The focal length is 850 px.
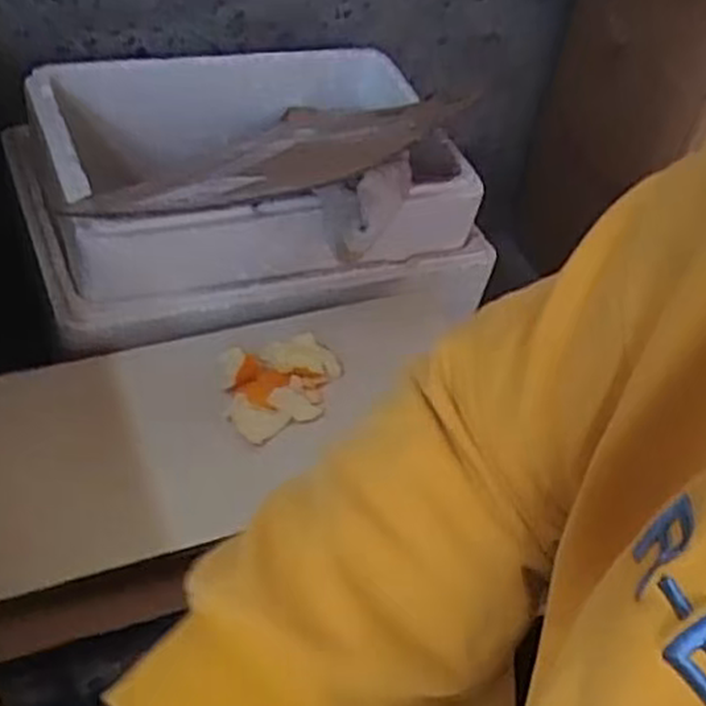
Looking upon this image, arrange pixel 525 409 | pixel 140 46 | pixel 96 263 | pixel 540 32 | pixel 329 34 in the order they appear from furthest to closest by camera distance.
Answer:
pixel 540 32, pixel 329 34, pixel 140 46, pixel 96 263, pixel 525 409

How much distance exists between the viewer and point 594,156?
4.273 ft

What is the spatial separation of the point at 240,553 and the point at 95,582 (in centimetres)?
37.3

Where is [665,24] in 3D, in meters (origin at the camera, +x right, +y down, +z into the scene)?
(0.414, -0.434, 1.143)

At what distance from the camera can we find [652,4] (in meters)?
1.11

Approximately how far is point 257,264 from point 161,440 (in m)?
0.23

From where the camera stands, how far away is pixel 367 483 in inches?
13.08

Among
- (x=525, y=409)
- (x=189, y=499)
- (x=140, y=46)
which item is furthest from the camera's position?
(x=140, y=46)

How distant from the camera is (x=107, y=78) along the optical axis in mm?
899

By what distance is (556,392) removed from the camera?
304 mm

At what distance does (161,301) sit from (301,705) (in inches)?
23.38

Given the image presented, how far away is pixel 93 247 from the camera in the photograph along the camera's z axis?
2.542 feet

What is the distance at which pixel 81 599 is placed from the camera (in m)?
0.64

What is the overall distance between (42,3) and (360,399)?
0.52m

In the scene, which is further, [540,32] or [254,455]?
[540,32]

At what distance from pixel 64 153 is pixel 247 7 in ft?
1.13

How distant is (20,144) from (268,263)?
314mm

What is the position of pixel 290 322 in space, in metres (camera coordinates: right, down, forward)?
(-0.061, -0.029, 0.844)

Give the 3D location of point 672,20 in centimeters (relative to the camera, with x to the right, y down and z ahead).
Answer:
(42.1, -43.7, 113.7)

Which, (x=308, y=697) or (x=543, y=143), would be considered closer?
(x=308, y=697)

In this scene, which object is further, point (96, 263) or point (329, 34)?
point (329, 34)

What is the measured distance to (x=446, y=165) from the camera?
923mm

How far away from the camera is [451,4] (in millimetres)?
1093
